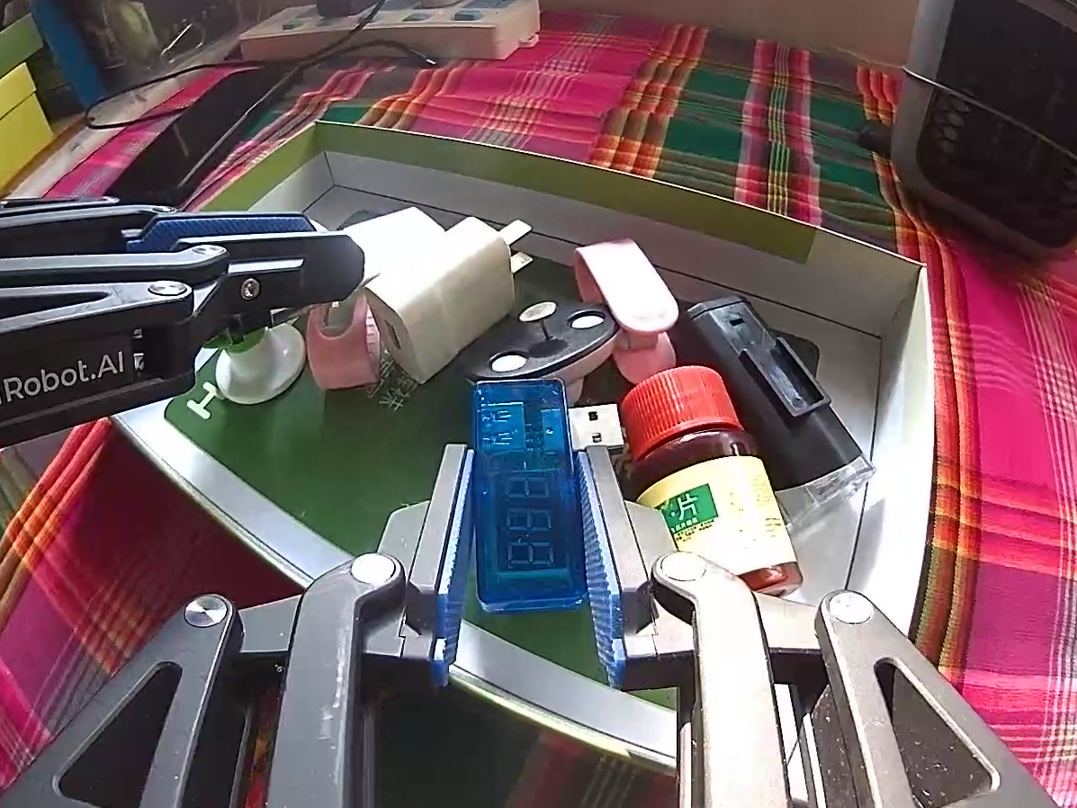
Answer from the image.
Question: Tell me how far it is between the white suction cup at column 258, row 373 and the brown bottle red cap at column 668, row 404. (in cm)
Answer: 12.4

